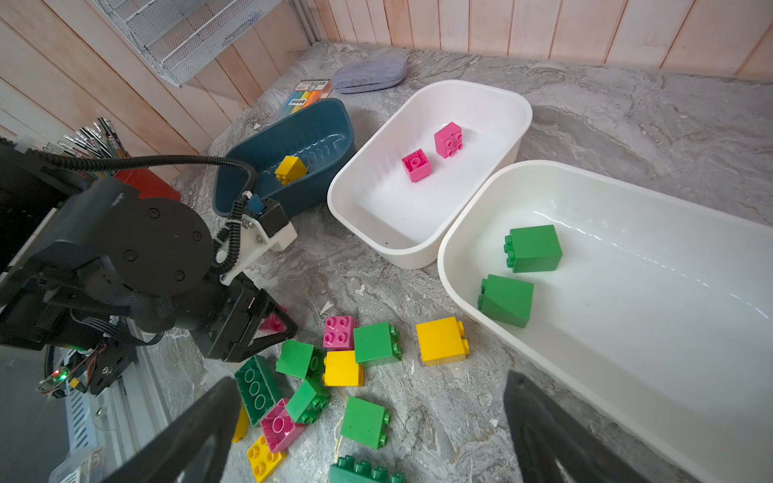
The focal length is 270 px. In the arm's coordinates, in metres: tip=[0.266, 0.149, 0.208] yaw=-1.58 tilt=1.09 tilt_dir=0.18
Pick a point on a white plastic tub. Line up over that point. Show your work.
White plastic tub: at (650, 326)
Going straight down, the gripper lands at: (435, 412)
Offset right in the picture ≈ 0.187 m
Offset up in the picture ≈ 0.056 m
Picture right, in the arm's axes = (cos(yaw), sin(yaw)) = (cos(-1.58), sin(-1.58)) = (-0.009, -1.000)
Picture up, in the arm's axes = (-sin(yaw), cos(yaw)) = (1.000, -0.009)
Move = offset right × picture right + offset up × picture up = 0.187 × (-0.009, -1.000) + 0.056 × (1.000, -0.009) = (0.054, -0.188) m
Target = tip + move = (0.266, 0.149) + (0.054, -0.188) = (0.320, -0.039) m
Length of the move = √(0.054² + (-0.188)²) = 0.196 m
Lined up before moving (within 0.02 m)? 0.196 ≥ 0.02, so no
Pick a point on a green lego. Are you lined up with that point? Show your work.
Green lego: at (532, 248)
Going straight down, the gripper lands at: (435, 412)
Offset right in the picture ≈ 0.114 m
Offset up in the picture ≈ 0.122 m
Picture right, in the arm's axes = (cos(yaw), sin(yaw)) = (cos(-1.58), sin(-1.58)) = (-0.009, -1.000)
Picture up, in the arm's axes = (-sin(yaw), cos(yaw)) = (1.000, -0.009)
Move = offset right × picture right + offset up × picture up = 0.114 × (-0.009, -1.000) + 0.122 × (1.000, -0.009) = (0.121, -0.115) m
Target = tip + move = (0.266, 0.149) + (0.121, -0.115) = (0.387, 0.034) m
Length of the move = √(0.121² + (-0.115)²) = 0.167 m
Lined up (within 0.02 m)? 0.167 ≥ 0.02, so no
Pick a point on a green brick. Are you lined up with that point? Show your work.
Green brick: at (377, 349)
Going straight down, the gripper lands at: (435, 412)
Offset right in the picture ≈ -0.045 m
Offset up in the picture ≈ 0.050 m
Picture right, in the arm's axes = (cos(yaw), sin(yaw)) = (cos(-1.58), sin(-1.58)) = (-0.009, -1.000)
Picture up, in the arm's axes = (-sin(yaw), cos(yaw)) = (1.000, -0.009)
Move = offset right × picture right + offset up × picture up = -0.045 × (-0.009, -1.000) + 0.050 × (1.000, -0.009) = (0.050, 0.045) m
Target = tip + move = (0.266, 0.149) + (0.050, 0.045) = (0.316, 0.194) m
Length of the move = √(0.050² + 0.045²) = 0.067 m
Lined up (within 0.02 m)? 0.067 ≥ 0.02, so no
